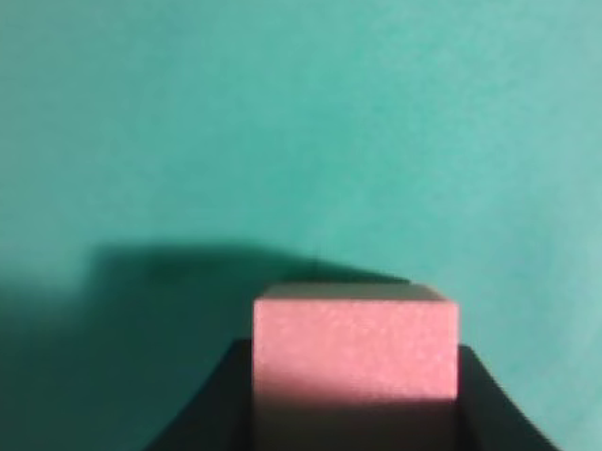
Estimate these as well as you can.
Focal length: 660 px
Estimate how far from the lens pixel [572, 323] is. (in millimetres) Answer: 133
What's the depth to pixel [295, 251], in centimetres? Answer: 12.8
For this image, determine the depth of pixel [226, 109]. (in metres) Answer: 0.122
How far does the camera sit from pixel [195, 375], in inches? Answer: 5.2
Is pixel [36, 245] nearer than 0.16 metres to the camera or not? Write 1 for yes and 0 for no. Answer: 1
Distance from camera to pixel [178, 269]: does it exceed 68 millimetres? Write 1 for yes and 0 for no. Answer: 1
